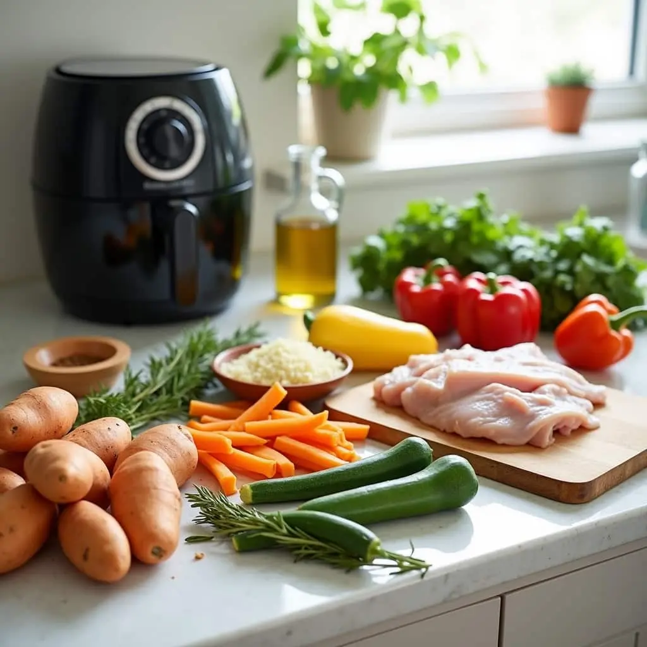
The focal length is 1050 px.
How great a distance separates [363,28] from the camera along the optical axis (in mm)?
2248

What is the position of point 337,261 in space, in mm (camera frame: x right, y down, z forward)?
(23, -105, 1784)

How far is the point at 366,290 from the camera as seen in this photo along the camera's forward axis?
5.82 ft

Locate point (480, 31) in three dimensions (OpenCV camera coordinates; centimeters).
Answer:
(37, -69, 248)

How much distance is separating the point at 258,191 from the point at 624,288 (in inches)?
28.9

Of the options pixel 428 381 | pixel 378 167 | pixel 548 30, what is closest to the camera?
pixel 428 381

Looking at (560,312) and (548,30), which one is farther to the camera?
(548,30)

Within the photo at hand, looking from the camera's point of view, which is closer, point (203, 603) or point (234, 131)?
point (203, 603)

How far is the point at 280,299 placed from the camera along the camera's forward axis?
1764 millimetres

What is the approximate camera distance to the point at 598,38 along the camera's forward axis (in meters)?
2.65

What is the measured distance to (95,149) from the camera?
1494mm

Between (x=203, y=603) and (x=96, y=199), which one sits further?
(x=96, y=199)

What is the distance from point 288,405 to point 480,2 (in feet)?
4.87

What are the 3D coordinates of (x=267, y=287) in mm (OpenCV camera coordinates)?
(-98, -63, 1853)

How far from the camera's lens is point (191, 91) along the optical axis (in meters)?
1.51

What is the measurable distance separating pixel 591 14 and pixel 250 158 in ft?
4.44

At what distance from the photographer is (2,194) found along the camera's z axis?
5.86ft

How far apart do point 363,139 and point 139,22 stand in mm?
509

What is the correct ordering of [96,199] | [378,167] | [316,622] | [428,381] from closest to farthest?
[316,622]
[428,381]
[96,199]
[378,167]

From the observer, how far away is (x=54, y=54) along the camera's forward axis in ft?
5.73

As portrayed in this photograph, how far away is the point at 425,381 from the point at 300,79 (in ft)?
3.04

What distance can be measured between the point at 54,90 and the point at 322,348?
0.55 metres

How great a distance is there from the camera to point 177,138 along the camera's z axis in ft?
4.93
